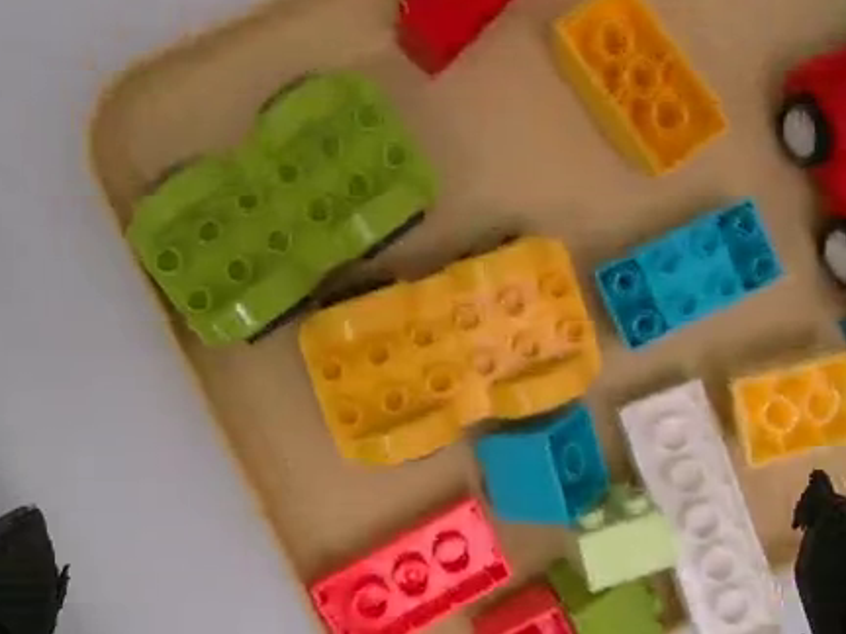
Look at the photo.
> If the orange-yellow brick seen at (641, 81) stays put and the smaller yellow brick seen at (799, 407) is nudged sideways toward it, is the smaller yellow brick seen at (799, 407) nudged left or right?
left
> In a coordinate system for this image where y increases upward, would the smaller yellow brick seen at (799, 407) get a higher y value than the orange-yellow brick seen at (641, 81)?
no
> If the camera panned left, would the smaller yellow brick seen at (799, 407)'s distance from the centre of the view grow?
yes
